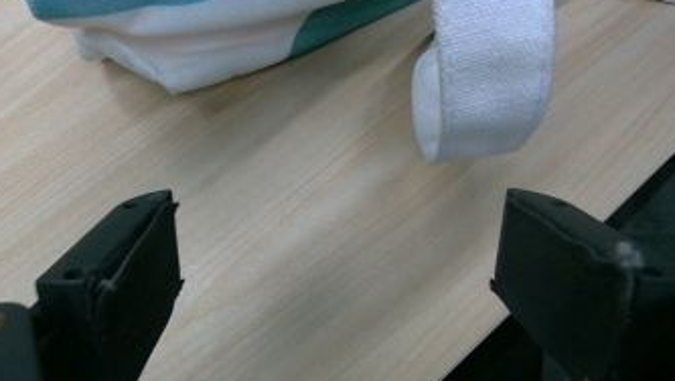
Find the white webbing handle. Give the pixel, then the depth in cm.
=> (483, 51), 9.1 centimetres
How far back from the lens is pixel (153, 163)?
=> Around 17.2 centimetres.
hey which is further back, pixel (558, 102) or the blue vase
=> Not in frame.
